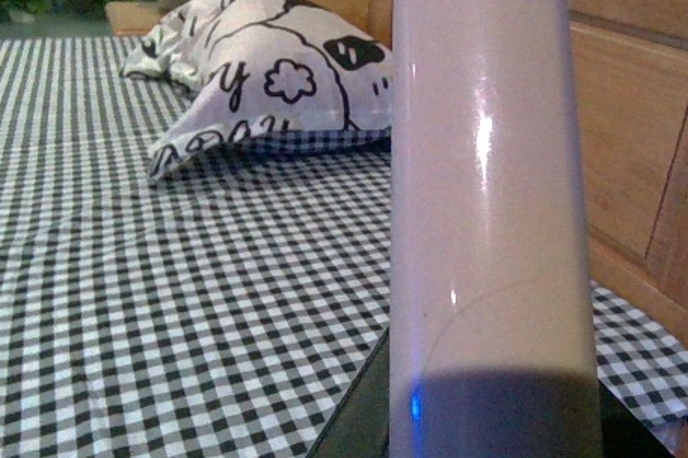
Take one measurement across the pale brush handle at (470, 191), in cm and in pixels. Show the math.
Physical span ≈ 2.4 cm
Endpoints: (393, 194), (583, 187)
Span in pixels = √((583 − 393)² + (194 − 187)²) = 190 px
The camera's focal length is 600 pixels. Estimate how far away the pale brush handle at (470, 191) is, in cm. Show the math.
Depth = focal length × physical span ÷ span in pixels = 600 × 2.4 ÷ 190 = 7.6 cm
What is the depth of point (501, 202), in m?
0.072
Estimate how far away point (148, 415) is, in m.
0.423
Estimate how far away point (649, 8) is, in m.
0.562
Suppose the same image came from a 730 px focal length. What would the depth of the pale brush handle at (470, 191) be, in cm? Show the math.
Depth = focal length × physical span ÷ span in pixels = 730 × 2.4 ÷ 190 = 9.2 cm
